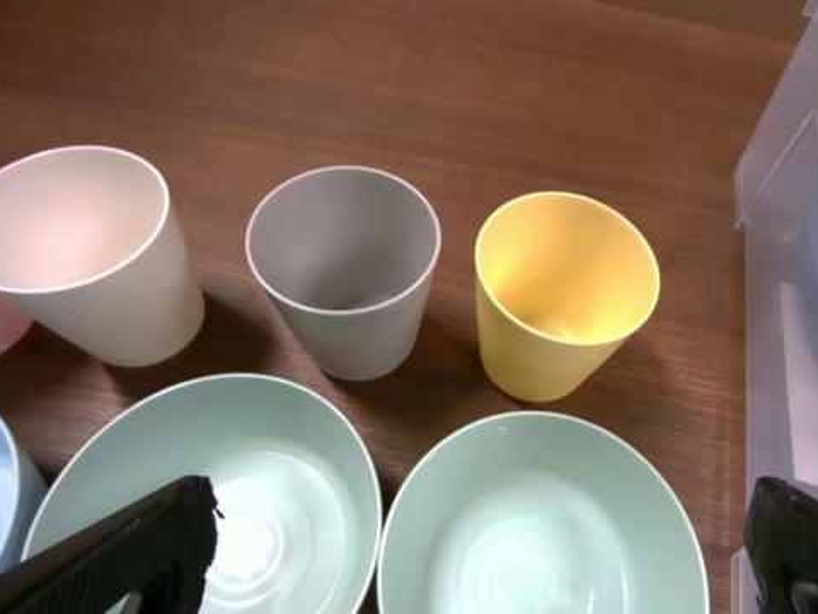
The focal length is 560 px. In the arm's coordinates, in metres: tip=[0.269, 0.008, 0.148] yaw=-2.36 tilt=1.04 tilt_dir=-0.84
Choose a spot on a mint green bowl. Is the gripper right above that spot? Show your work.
Mint green bowl: at (539, 527)
Where the gripper would land: (445, 602)
Error right in the image: about 0.042 m
Error up in the image: about 0.031 m
Image right, in the arm's axes = (cos(yaw), sin(yaw)) = (cos(-2.36), sin(-2.36)) = (-0.710, -0.704)
Image up, in the arm's axes = (-sin(yaw), cos(yaw)) = (0.704, -0.710)
Move = error right * image right + error up * image up = 0.042 * (-0.710, -0.704) + 0.031 * (0.704, -0.710) = (-0.008, -0.052) m
Goal = tip + move = (0.269, 0.008) + (-0.008, -0.052) = (0.261, -0.044) m
Distance to move = sqrt((-0.008)^2 + (-0.052)^2) = 0.053 m
Lined up (within 0.02 m)? 0.053 >= 0.02, so no
